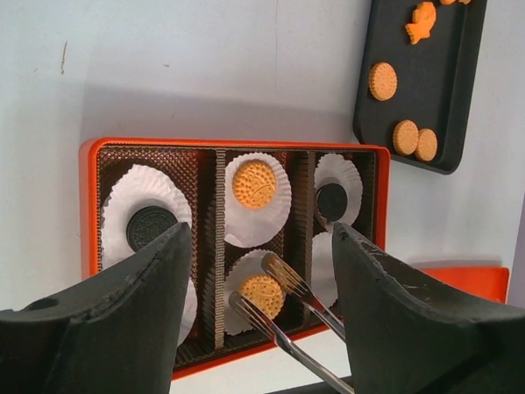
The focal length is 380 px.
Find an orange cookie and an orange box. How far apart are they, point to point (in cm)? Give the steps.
Orange cookie: at (262, 294), depth ≈ 39.5 cm
Orange box: at (91, 201), depth ≈ 27.4 cm
Gap in the image plane ≈ 16.1 cm
Depth gap = 39.5 - 27.4 = 12.1 cm
Straight-line distance = √(gap in the image plane² + depth gap²) = √(16.1² + 12.1²) = 20.1 cm
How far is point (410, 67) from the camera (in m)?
0.53
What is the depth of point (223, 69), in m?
0.37
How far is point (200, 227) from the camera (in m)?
0.36
